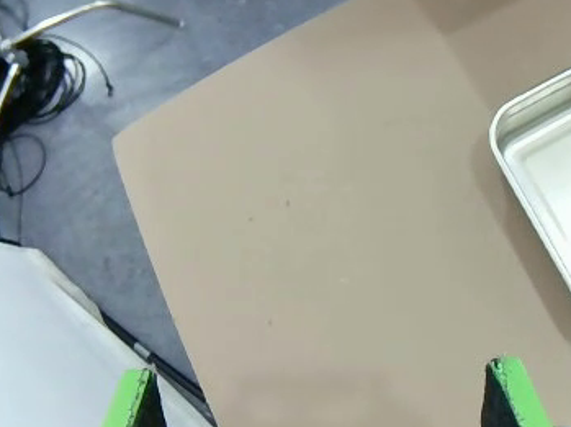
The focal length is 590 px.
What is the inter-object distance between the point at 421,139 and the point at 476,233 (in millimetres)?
87

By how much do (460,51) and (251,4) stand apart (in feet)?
4.435

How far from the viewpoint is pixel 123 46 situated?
1834 millimetres

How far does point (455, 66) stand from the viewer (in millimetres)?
463

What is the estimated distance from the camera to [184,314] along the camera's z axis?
19.48 inches

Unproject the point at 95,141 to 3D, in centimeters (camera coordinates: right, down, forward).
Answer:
(-59.9, -22.5, 180.0)

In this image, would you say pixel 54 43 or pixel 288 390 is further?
pixel 54 43

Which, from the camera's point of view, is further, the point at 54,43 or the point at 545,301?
the point at 54,43

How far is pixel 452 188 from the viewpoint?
44.4 cm

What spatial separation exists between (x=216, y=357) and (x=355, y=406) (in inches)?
4.79

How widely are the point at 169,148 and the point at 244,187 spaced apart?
87 millimetres

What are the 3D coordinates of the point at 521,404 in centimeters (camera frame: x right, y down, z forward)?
(4.9, 4.1, 11.4)

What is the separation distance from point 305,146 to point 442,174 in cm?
11.6

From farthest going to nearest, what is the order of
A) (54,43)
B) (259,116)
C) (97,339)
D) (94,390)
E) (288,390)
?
(54,43) → (97,339) → (94,390) → (259,116) → (288,390)

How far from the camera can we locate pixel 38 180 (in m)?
1.852

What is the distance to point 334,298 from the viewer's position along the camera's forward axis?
17.94 inches

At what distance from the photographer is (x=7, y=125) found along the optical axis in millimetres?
1903

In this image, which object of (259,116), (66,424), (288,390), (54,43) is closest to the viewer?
(288,390)

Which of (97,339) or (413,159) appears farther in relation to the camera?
(97,339)

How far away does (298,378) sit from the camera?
0.452 metres

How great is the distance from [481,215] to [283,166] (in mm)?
166

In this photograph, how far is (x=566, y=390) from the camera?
0.387 meters

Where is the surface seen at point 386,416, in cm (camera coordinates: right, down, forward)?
(7.5, 15.3, 42.5)
